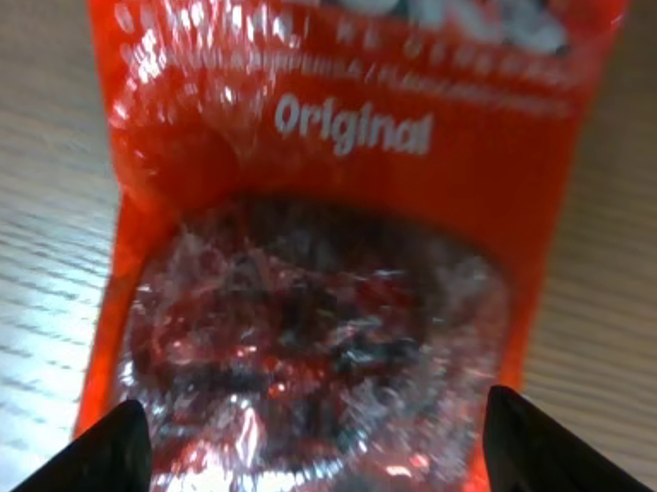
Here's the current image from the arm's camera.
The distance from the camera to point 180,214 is 0.104 m.
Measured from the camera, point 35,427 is 0.138 m away.
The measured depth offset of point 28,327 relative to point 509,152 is 0.023 m.
